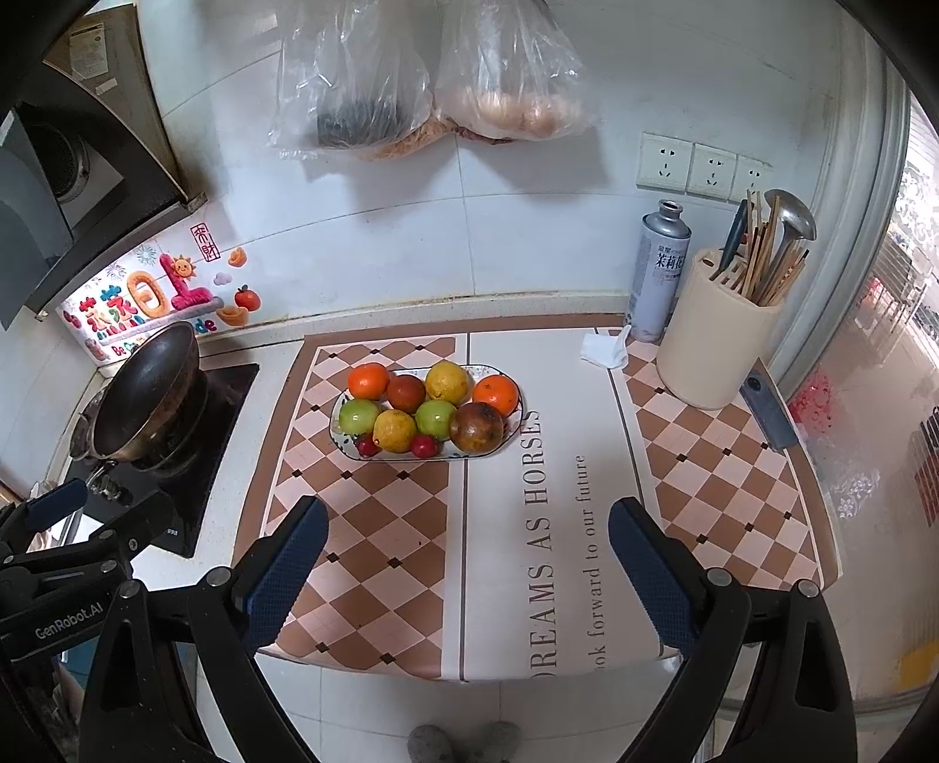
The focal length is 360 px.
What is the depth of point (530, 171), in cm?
44.6
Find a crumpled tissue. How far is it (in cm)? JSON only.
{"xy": [604, 352], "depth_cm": 56.5}
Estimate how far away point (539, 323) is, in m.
0.640
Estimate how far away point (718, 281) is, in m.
0.367
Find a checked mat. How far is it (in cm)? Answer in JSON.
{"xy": [376, 529], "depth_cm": 43.4}
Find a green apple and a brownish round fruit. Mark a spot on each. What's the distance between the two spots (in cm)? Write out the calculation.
Green apple: pixel (359, 416), depth: about 48.1 cm
Brownish round fruit: pixel (476, 426), depth: about 42.6 cm
Difference in the image plane: about 15.8 cm
Depth difference = 48.1 - 42.6 = 5.5 cm
Distance = sqrt(difference in the image plane^2 + depth difference^2) = sqrt(15.8^2 + 5.5^2) = 16.7 cm
